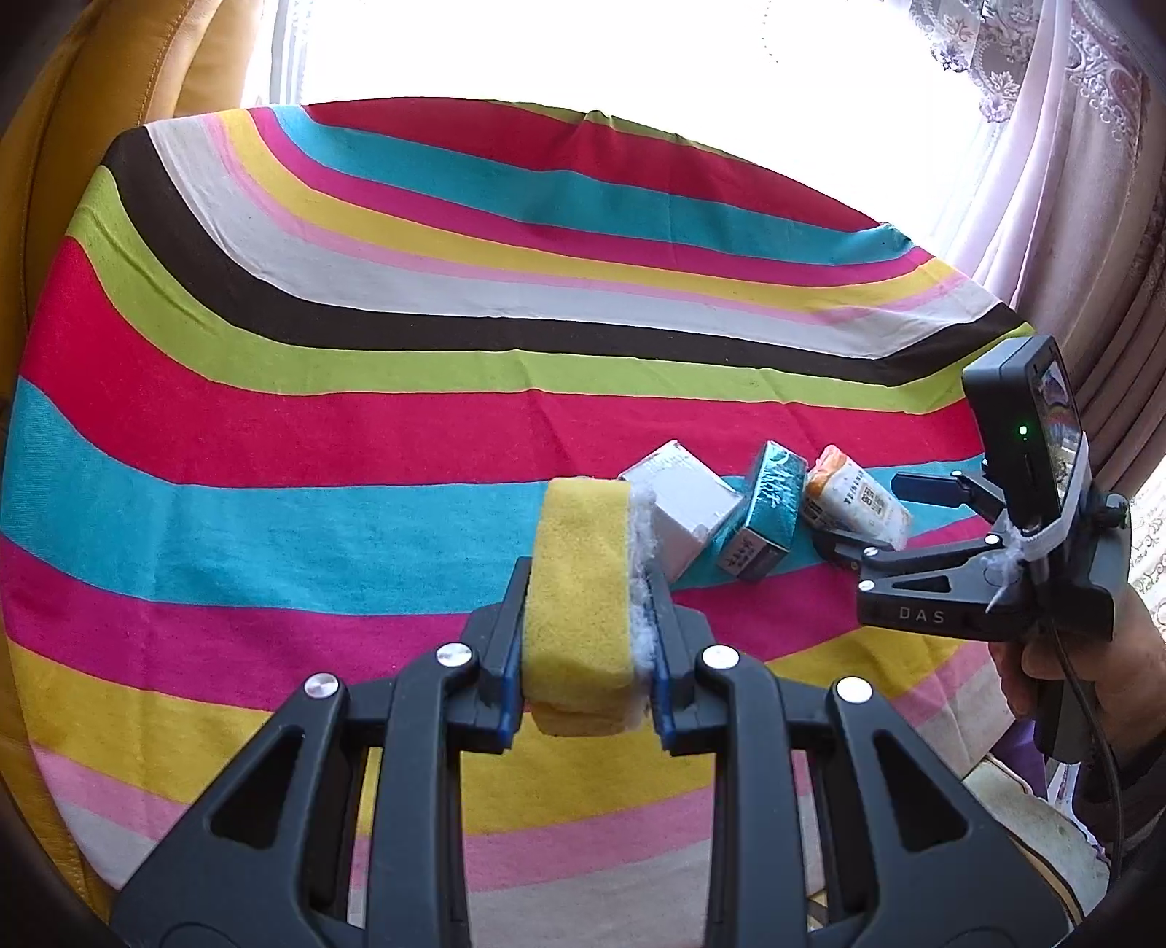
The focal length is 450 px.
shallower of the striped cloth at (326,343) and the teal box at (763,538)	teal box
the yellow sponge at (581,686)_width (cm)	2.3
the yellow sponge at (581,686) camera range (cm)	8.2
